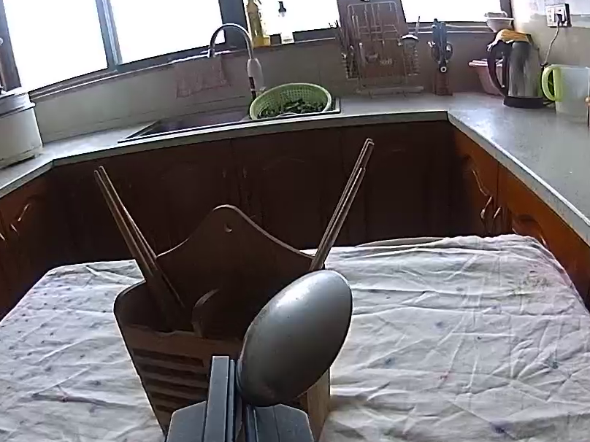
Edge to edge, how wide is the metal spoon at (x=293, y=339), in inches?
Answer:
approximately 0.8 inches
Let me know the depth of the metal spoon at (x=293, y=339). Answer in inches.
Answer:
approximately 3.9 inches
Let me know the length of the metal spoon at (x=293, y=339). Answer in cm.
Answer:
approximately 3.8 centimeters
